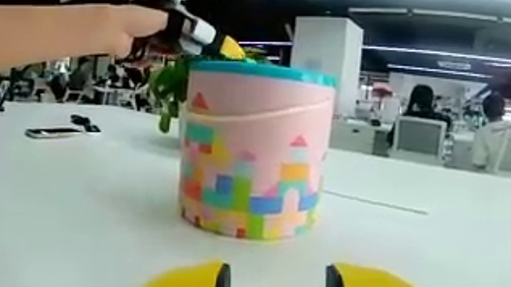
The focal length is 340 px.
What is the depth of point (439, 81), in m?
5.248
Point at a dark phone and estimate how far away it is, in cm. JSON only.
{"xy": [54, 133], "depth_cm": 80.6}
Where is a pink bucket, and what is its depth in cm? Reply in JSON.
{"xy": [252, 166], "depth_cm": 37.6}
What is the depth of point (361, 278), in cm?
9.1
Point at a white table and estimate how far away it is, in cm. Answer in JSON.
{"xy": [481, 268], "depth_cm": 31.0}
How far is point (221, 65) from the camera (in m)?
0.381
